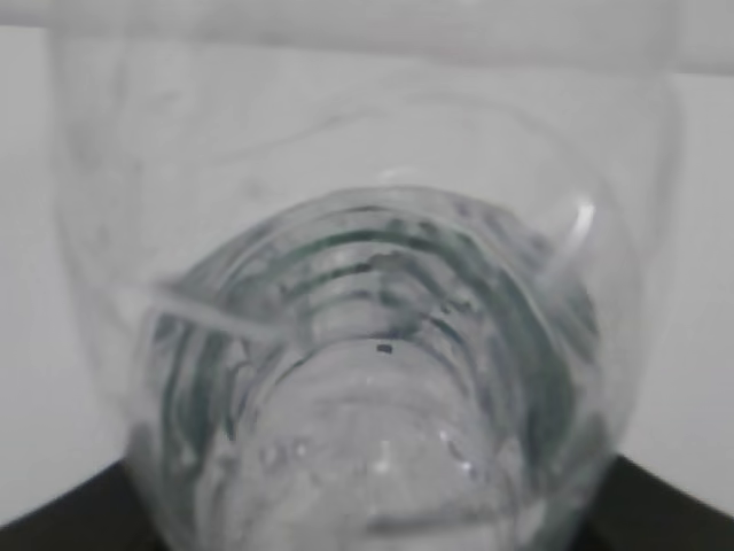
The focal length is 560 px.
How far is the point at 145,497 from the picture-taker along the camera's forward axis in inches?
2.76

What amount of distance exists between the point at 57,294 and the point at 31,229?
0.062 m

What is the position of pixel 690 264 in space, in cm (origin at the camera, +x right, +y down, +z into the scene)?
(15.5, 0.5, 27.4)

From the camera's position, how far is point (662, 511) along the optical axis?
0.214 feet

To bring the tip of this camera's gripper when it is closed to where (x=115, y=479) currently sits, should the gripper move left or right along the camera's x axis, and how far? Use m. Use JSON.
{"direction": "left", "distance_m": 0.032}

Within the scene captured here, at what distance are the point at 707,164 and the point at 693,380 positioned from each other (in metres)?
0.165

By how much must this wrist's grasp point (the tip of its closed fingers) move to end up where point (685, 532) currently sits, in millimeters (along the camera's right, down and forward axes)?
(35, 4, -61)

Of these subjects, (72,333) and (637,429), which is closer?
(637,429)

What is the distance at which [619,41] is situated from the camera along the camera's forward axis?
42.2 cm

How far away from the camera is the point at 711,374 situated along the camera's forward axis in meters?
0.227

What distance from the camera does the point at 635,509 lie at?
0.215 feet

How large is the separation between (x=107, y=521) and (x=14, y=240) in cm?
29.3

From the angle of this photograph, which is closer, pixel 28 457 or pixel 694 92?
pixel 28 457

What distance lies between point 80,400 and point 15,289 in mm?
85

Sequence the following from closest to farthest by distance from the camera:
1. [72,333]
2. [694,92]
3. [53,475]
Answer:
1. [53,475]
2. [72,333]
3. [694,92]

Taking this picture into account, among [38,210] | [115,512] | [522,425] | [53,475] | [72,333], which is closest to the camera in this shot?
[115,512]

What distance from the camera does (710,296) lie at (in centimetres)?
25.8

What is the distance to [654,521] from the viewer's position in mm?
63

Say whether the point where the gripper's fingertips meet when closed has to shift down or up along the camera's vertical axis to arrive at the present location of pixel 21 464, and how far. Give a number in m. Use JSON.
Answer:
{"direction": "down", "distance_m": 0.052}

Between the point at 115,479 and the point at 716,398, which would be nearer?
the point at 115,479

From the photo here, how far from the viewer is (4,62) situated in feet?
1.571

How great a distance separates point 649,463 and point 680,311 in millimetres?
80

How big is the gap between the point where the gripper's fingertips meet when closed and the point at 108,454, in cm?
14.1

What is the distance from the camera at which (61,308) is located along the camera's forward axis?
26.8 centimetres

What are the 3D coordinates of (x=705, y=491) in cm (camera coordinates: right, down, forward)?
(11.4, 8.1, 19.3)

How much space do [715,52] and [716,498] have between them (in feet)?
1.132

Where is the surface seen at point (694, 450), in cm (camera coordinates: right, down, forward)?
(11.7, 7.0, 20.4)
